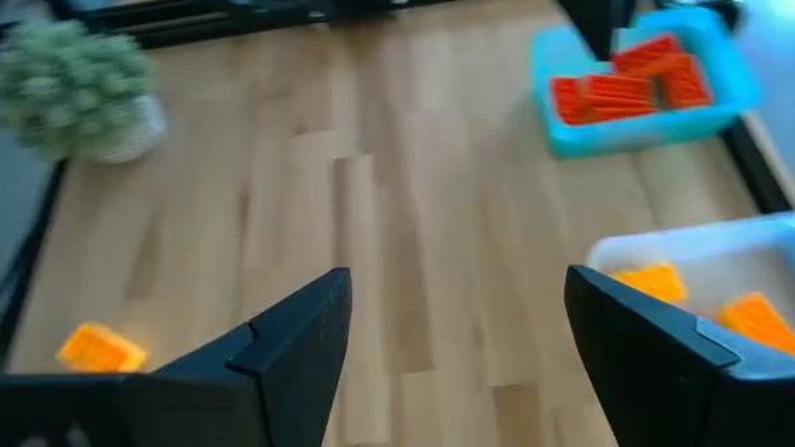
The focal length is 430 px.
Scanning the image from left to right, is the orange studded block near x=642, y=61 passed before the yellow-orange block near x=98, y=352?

No

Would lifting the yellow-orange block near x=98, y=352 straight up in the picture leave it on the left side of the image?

Yes

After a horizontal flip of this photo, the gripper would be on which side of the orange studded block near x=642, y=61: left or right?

Right

